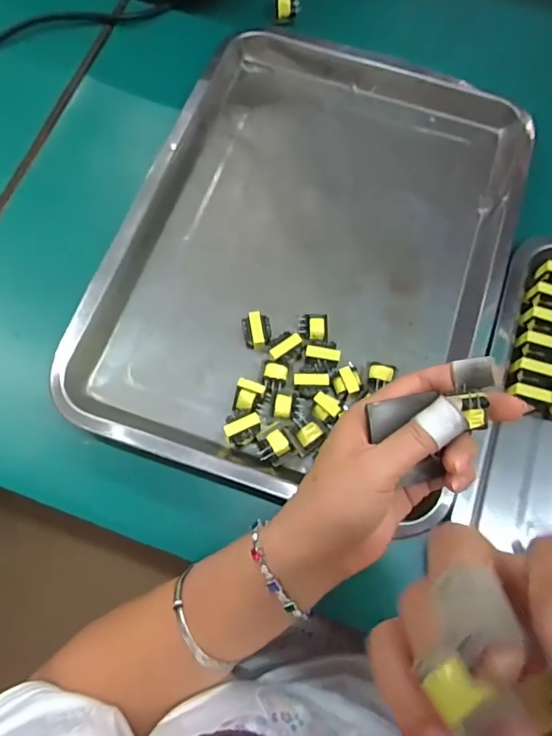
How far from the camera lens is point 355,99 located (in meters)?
0.425

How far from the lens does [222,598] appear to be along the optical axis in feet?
0.896

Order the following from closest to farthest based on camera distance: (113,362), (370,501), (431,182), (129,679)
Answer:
(370,501) → (129,679) → (113,362) → (431,182)

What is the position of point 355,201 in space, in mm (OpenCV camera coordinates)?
(69, -143, 399)

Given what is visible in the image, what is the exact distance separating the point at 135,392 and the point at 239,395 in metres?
0.081

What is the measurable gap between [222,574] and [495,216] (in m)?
0.333

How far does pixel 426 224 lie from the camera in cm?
39.3

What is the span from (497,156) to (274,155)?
0.193 meters

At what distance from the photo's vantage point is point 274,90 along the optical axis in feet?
1.394

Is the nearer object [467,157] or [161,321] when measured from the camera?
[161,321]

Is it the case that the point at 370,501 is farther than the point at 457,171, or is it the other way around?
the point at 457,171

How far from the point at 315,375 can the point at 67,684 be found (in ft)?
0.808

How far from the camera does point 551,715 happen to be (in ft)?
0.480

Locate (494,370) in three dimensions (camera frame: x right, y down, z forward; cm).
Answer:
(11.9, 0.1, 25.2)

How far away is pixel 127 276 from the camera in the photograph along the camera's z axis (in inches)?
13.75

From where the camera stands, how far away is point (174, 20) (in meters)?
0.463

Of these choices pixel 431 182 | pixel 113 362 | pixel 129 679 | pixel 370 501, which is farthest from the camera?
pixel 431 182

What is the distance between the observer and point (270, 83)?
427mm

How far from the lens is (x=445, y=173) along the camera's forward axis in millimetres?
404

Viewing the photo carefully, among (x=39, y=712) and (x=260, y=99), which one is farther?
(x=260, y=99)

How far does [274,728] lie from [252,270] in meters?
0.300

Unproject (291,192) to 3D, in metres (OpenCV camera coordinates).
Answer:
(0.013, -0.150, 0.395)

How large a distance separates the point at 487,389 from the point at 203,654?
21.9 cm
